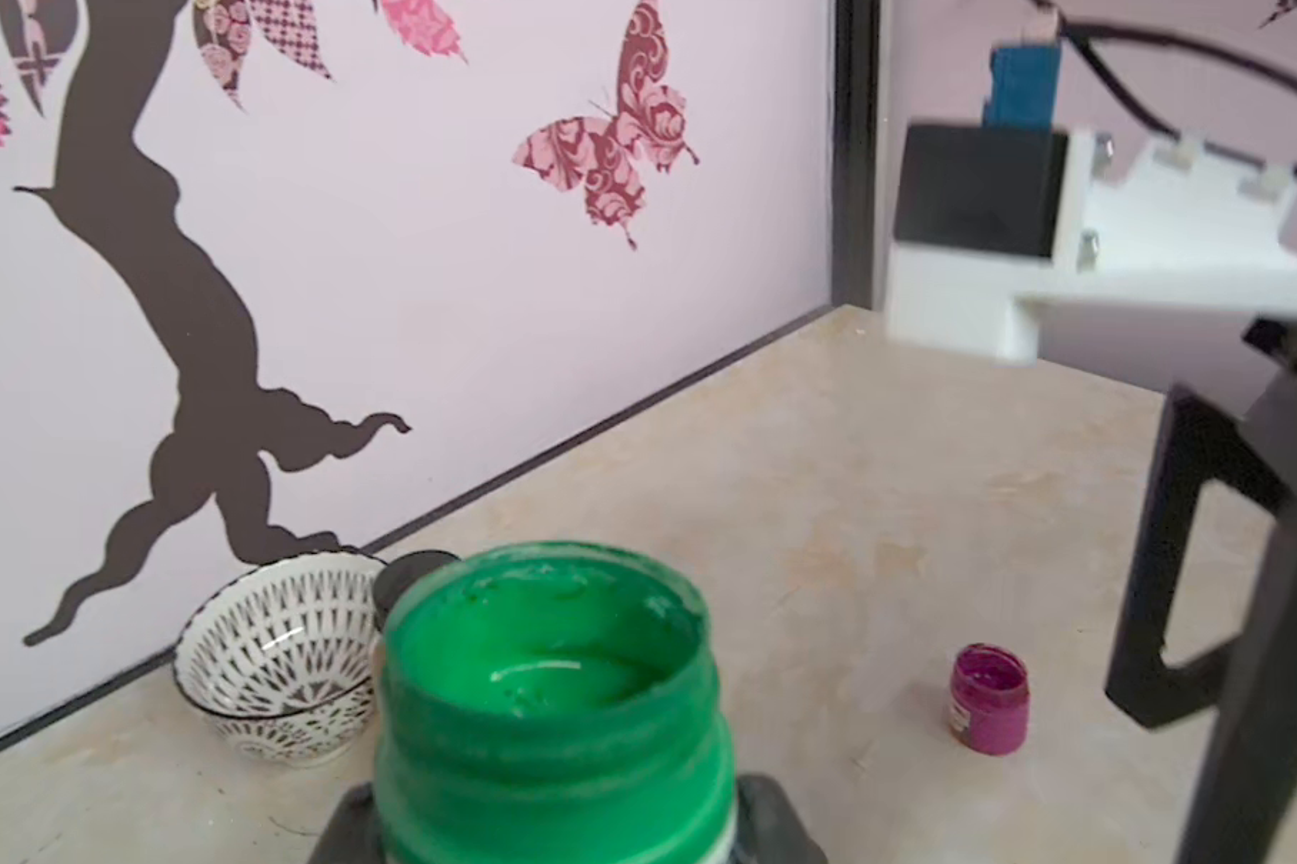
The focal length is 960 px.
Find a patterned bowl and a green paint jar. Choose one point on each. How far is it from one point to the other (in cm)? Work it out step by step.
Patterned bowl: pixel (272, 659), depth ≈ 50.0 cm
Green paint jar: pixel (557, 747), depth ≈ 7.2 cm
Gap in the image plane ≈ 20.4 cm
Depth gap = 50.0 - 7.2 = 42.8 cm
Straight-line distance = √(gap in the image plane² + depth gap²) = √(20.4² + 42.8²) = 47.4 cm
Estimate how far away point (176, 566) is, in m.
0.58
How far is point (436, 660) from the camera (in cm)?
8.6
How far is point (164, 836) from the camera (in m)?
0.43
